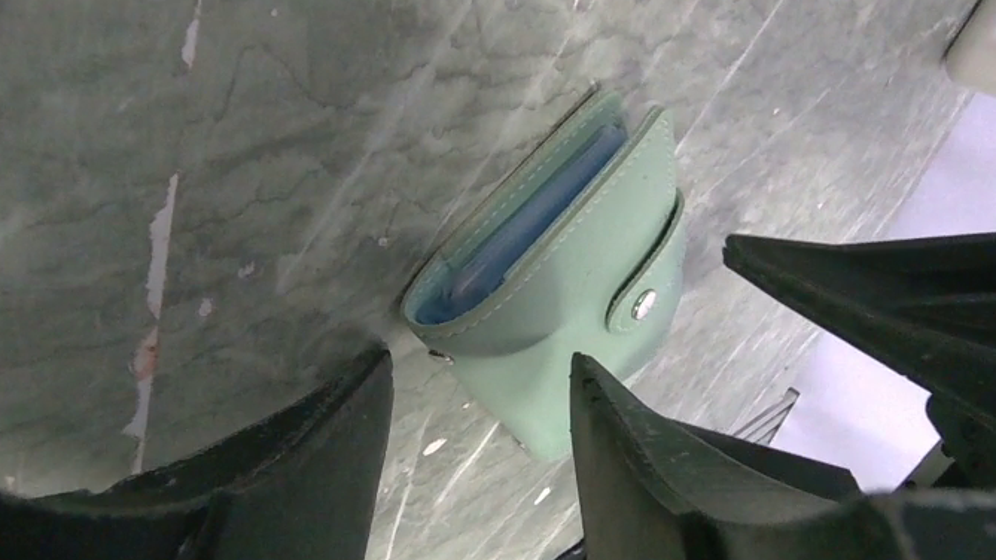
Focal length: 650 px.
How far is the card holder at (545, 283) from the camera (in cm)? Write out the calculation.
Real size ~ 7.7 cm
Opposite edges: (466, 389), (675, 170)
Size in the image = sqrt((675 - 466)**2 + (389 - 170)**2) = 303 px
Distance = focal length * real size / size in the image = 650 * 7.7 / 303 = 16.5 cm
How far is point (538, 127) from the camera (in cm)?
14.6
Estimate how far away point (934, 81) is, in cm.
38.4
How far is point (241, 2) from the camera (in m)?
0.088
